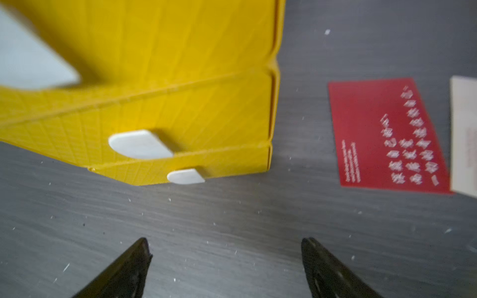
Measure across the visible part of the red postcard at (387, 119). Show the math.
Physical size ≈ 13.5 cm
Edges: (382, 80), (396, 190)
Apparent size = sqrt((396 - 382)^2 + (190 - 80)^2) = 111 px
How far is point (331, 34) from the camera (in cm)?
26.9
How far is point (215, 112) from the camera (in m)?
0.098
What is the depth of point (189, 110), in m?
0.095
